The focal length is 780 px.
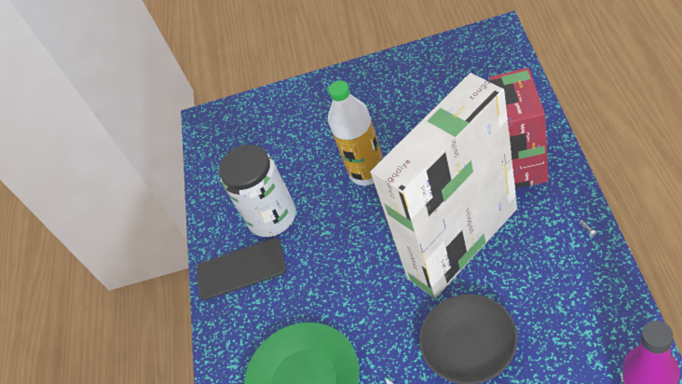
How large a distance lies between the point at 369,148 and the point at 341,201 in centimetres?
11.3

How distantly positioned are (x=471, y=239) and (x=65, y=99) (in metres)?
0.901

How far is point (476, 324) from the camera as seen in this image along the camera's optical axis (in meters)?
1.115

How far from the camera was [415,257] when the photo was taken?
42.86 inches

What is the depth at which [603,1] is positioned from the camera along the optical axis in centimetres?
232.2

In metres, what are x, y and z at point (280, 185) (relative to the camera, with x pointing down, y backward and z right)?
(-0.011, -1.241, -0.095)

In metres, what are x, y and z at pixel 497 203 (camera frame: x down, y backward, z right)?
(0.017, -1.155, 0.232)

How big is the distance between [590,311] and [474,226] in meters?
0.198

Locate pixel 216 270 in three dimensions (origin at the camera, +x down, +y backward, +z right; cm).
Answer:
(12.8, -127.4, -20.3)

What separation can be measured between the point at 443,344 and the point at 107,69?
1.074 metres

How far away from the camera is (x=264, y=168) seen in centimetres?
119.1

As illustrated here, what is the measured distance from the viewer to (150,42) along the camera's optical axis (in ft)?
7.175

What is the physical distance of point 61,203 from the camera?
1821 millimetres

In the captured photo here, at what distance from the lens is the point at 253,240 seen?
130.1 centimetres

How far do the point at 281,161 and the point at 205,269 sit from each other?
0.241 metres

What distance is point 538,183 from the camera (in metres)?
1.230

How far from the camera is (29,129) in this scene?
5.330 feet
